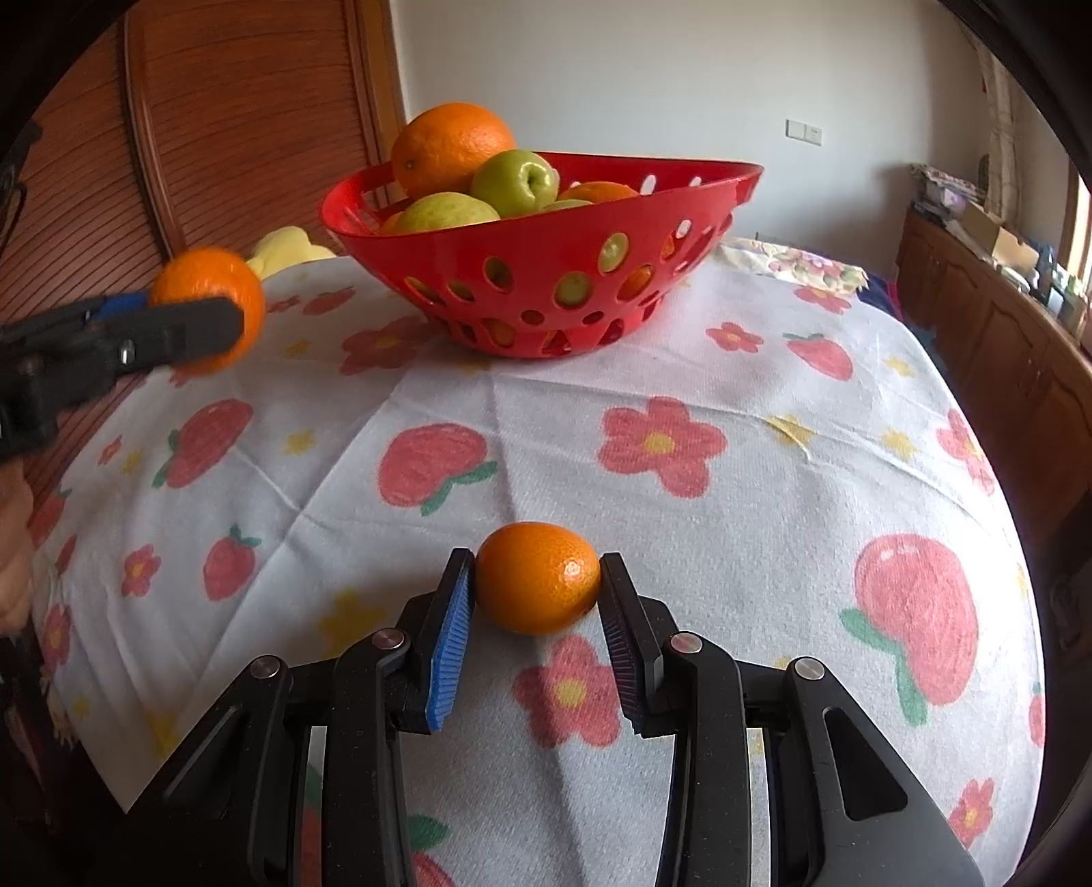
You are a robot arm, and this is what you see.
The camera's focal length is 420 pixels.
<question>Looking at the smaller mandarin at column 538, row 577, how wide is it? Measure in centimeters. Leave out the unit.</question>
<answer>3.3</answer>
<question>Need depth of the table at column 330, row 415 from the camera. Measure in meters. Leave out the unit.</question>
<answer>0.203</answer>
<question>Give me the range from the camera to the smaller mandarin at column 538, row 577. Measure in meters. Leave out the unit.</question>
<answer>0.103</answer>
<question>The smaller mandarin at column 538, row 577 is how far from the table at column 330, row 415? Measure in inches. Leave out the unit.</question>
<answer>6.1</answer>
